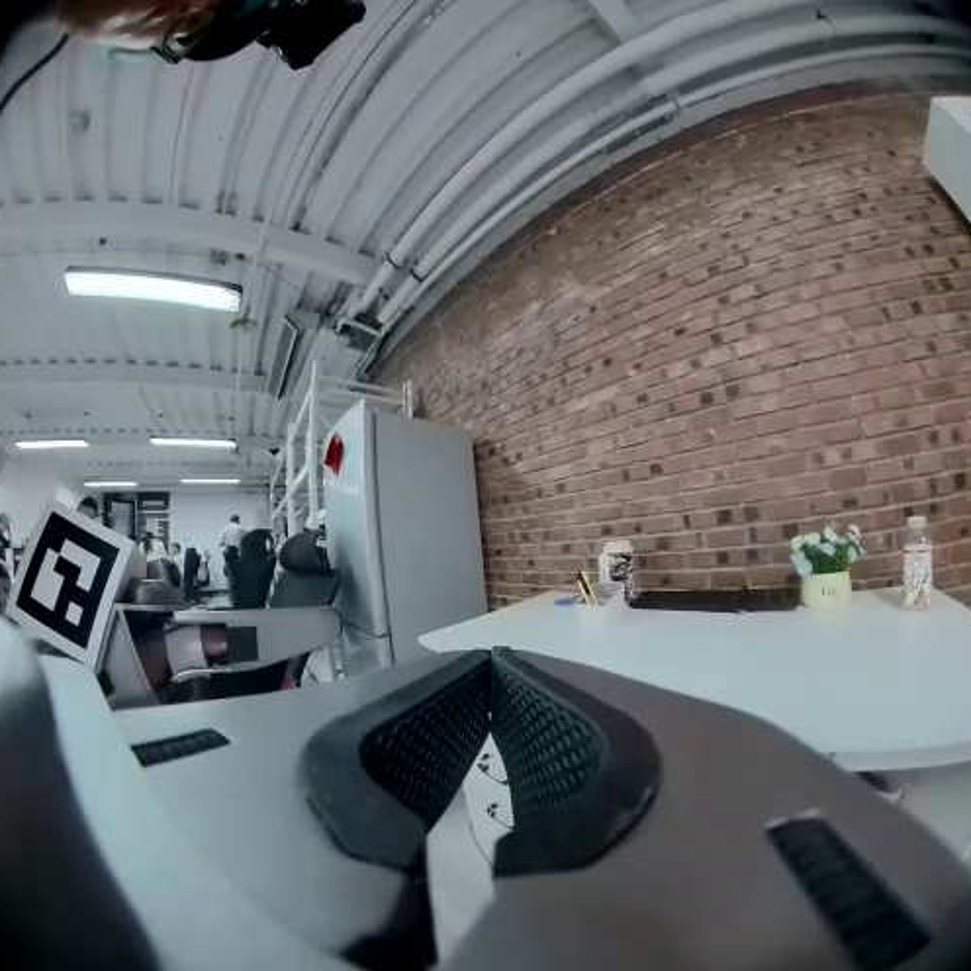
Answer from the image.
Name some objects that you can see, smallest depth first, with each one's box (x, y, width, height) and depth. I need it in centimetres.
black keyboard: [628, 587, 171, 26], 56.1 cm
pen holder: [576, 581, 48, 32], 75.0 cm
black office chair: [206, 531, 135, 168], 102.2 cm
white refrigerator: [323, 401, 164, 274], 104.6 cm
black office chair: [231, 529, 45, 80], 129.6 cm
white metal shelf: [270, 362, 143, 176], 143.9 cm

